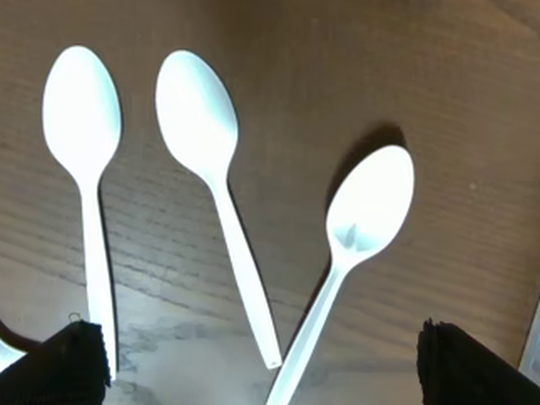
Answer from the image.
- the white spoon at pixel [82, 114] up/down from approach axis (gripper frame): Down by 0.024 m.
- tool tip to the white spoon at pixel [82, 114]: 0.197 m.
